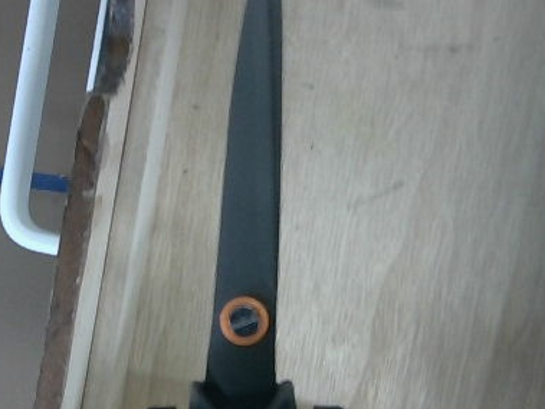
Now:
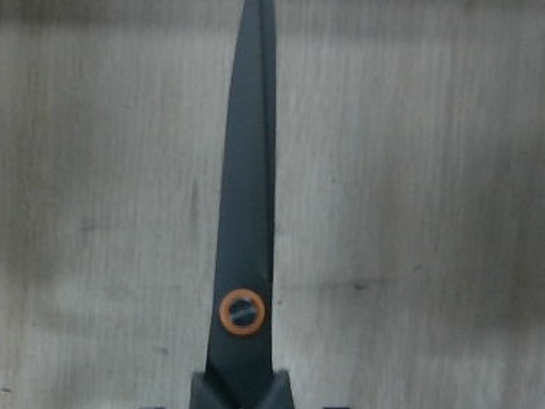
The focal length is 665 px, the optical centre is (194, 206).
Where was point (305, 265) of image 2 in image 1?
[417, 31]
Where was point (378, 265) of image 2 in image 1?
[469, 35]
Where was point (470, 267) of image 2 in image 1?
[533, 41]
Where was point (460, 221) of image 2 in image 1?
[529, 8]
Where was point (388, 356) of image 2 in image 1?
[469, 99]
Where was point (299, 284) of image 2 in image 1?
[412, 44]
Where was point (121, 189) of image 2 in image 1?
out of view
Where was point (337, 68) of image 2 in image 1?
out of view
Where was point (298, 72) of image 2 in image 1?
out of view
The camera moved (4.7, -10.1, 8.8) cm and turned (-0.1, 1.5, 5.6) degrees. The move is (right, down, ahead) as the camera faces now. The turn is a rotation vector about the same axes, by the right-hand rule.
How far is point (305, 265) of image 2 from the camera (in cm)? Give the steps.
In image 1: (417, 31)
Lens distortion: small
Without the rotation = (417, 31) rotated by (0.1, -1.5, -5.6) degrees = (380, 11)
Disparity in y = 11 - 265 = -254 px
Pixels from centre = 11 - 206 = -195 px
Depth = (focal length · move down - pixels from centre · move ahead) / disparity = (665 · (-10.1) - (-195) · 8.8) / (-254) = (-6716.5 - (-1716)) / (-254) = -5000.5 / (-254) = 19.7 cm
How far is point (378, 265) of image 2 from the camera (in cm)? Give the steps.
In image 1: (469, 35)
Lens distortion: small
Without the rotation = (469, 35) rotated by (0.1, -1.5, -5.6) degrees = (431, 11)
Disparity in y = 11 - 265 = -254 px
Pixels from centre = 11 - 206 = -195 px
Depth = (focal length · move down - pixels from centre · move ahead) / disparity = (665 · (-10.1) - (-195) · 8.8) / (-254) = (-6716.5 - (-1716)) / (-254) = -5000.5 / (-254) = 19.7 cm
